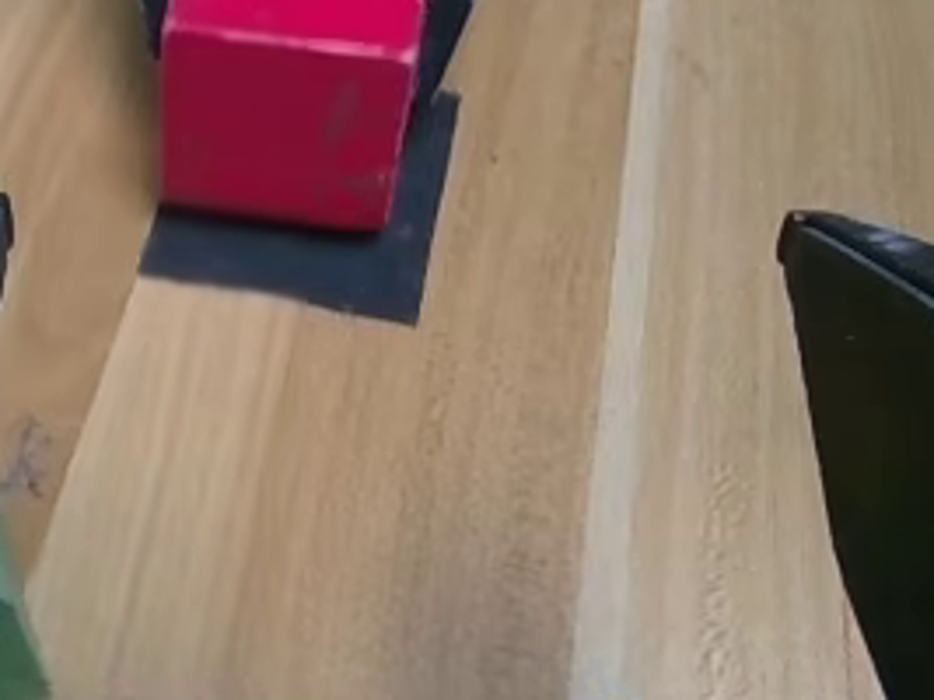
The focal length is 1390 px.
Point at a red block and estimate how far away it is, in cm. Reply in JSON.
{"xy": [295, 8], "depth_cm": 22.1}
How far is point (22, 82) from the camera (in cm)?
27.1
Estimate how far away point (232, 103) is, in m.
0.23
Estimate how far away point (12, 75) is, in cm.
27.3
